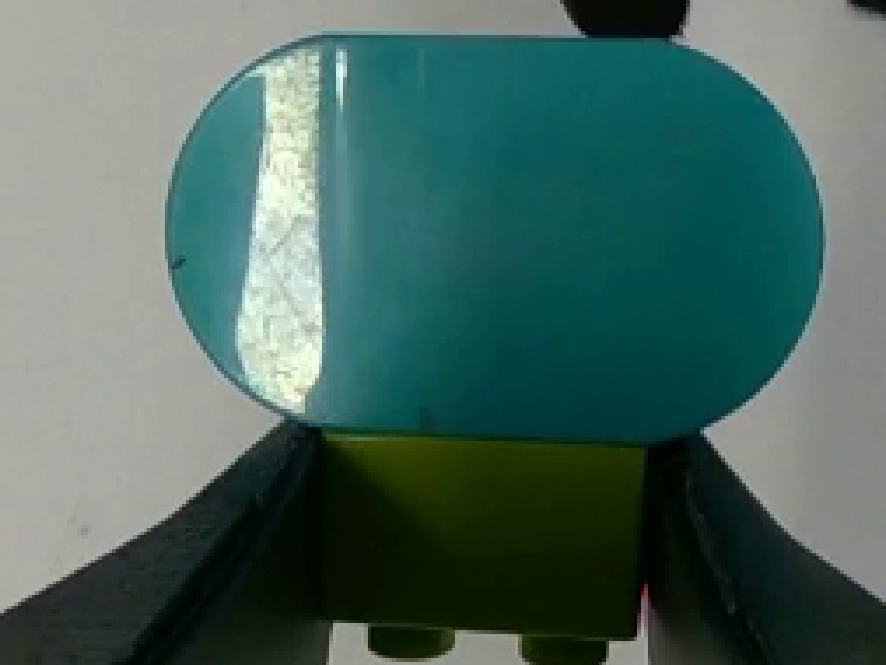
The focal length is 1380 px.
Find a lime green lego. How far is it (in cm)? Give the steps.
Pixel: (499, 537)
Edge pixels: (476, 628), (484, 443)
Size in the image = sqrt((484 - 476)^2 + (628 - 443)^2) = 185 px
Physical size ≈ 1.8 cm
Distance from the camera = focal length * physical size / size in the image = 1380 * 1.8 / 185 = 13.4 cm
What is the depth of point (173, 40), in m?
0.472
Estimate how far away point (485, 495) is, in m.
0.134
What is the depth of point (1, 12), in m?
0.497
